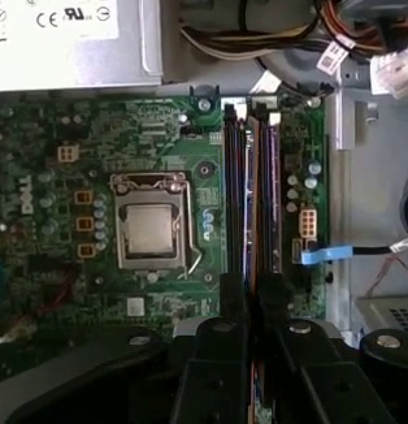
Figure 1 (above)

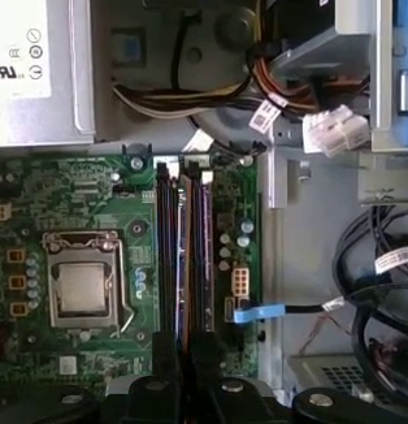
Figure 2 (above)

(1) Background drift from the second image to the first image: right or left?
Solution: right
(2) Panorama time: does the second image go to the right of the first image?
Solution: yes
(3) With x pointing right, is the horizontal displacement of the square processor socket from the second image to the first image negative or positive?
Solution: positive
